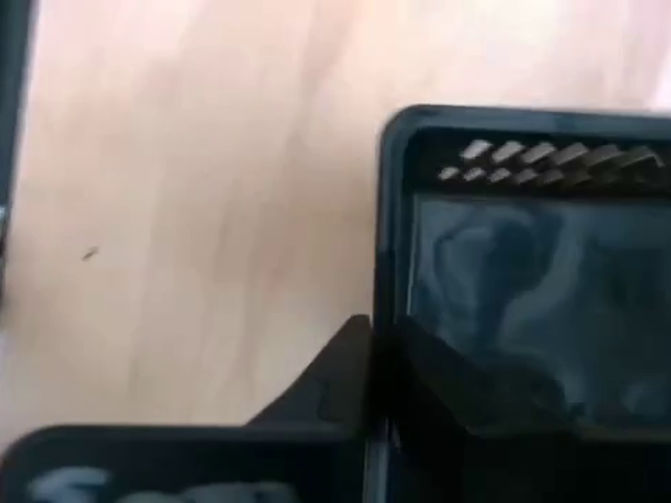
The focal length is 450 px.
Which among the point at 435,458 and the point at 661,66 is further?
the point at 661,66

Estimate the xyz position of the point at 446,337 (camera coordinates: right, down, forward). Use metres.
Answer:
(0.034, 0.027, 0.141)

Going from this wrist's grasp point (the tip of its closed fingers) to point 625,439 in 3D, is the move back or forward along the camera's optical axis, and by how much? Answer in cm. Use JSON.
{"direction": "back", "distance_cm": 7.4}

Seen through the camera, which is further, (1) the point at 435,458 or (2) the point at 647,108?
(2) the point at 647,108

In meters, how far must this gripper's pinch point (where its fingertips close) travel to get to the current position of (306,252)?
0.045

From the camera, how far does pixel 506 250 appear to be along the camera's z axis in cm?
14.0

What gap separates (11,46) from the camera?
138 mm

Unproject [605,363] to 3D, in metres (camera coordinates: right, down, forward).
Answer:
(0.086, 0.036, 0.143)

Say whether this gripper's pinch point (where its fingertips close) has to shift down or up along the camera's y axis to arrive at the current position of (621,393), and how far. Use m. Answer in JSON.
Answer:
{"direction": "down", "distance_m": 0.026}

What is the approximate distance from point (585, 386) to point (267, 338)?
0.336 ft

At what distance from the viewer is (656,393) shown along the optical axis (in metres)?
0.144

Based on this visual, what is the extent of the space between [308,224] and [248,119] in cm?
3.7

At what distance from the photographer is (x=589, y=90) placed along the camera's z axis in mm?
140

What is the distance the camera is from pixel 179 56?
139 mm

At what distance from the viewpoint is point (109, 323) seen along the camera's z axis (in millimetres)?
147

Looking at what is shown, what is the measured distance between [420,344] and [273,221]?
7.3 centimetres

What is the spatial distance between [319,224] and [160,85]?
0.213ft

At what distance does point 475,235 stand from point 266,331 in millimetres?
73

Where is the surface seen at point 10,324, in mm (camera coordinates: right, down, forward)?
(-107, 24, 147)

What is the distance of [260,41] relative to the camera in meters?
0.138

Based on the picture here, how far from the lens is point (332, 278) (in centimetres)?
14.6

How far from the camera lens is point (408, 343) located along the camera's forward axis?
0.087 m

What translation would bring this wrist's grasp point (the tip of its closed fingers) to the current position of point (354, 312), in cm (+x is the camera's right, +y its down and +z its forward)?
(-0.4, 0.0, 3.7)

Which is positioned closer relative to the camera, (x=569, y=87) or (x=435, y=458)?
(x=435, y=458)

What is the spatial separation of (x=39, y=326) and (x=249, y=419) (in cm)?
7.5
